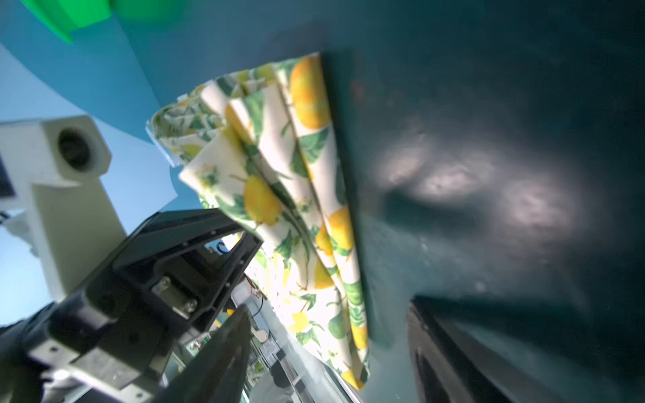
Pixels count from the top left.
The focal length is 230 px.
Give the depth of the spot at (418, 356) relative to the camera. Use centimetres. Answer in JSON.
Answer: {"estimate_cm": 8.2}
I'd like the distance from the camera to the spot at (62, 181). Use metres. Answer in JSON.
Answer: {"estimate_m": 0.118}
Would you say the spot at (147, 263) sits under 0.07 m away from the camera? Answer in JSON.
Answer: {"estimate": false}
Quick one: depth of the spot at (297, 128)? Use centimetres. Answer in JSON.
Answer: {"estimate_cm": 8.0}
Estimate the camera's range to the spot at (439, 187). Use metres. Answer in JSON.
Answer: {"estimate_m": 0.060}
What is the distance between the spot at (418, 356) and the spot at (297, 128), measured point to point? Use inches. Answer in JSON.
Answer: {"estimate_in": 3.5}
